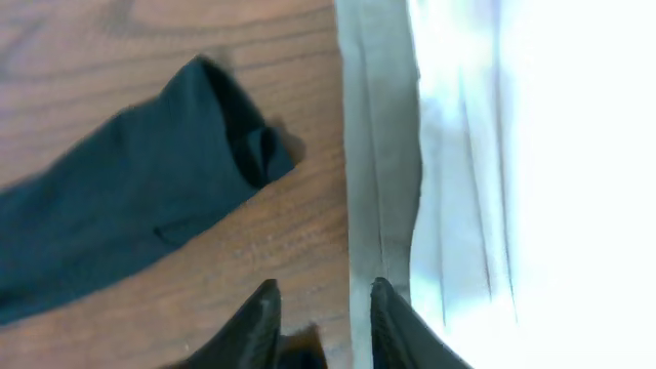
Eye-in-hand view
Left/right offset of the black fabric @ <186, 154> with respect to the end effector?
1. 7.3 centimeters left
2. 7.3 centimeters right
1

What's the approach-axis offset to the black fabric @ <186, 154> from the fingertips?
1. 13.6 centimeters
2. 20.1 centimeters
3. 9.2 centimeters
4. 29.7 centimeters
3

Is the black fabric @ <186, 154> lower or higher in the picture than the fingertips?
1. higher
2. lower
1

